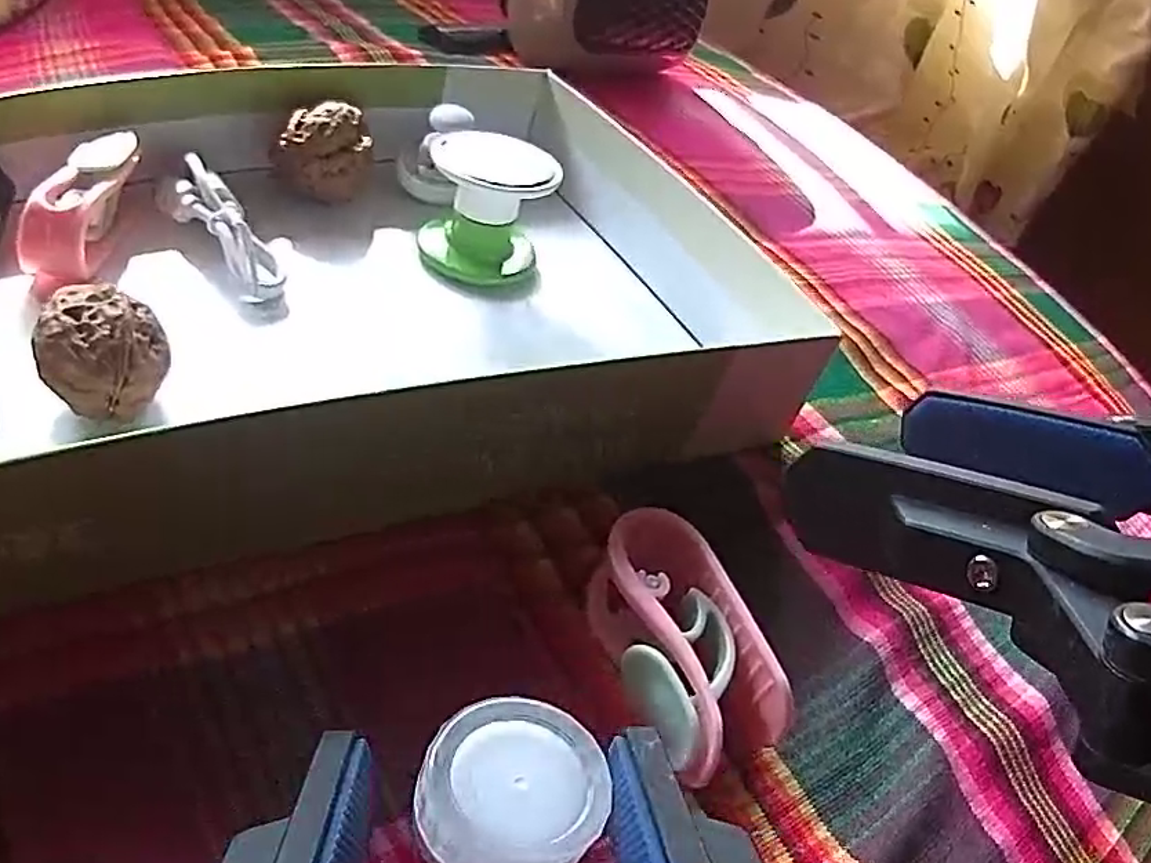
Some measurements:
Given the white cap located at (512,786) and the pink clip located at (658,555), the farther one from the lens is the pink clip.
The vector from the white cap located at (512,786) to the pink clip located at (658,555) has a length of 5 centimetres.
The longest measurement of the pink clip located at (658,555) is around 5 centimetres.
